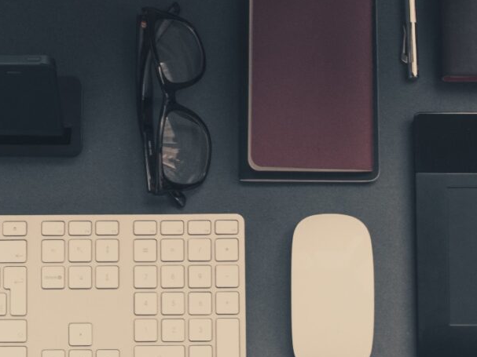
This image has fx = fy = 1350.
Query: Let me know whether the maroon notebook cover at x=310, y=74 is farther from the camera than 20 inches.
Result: yes
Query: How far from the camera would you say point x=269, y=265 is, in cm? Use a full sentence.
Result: The camera is separated from point x=269, y=265 by 96.7 centimetres.
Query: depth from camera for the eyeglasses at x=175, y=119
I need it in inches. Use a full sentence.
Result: The eyeglasses at x=175, y=119 sits 38.3 inches from the camera.
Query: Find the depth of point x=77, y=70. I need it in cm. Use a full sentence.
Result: The z-distance from the camera to point x=77, y=70 is 99.1 centimetres.
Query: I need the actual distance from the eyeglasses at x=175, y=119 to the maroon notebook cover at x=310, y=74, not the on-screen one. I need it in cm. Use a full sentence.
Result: The estimated distance from the maroon notebook cover at x=310, y=74 to the eyeglasses at x=175, y=119 is 10.2 centimetres.
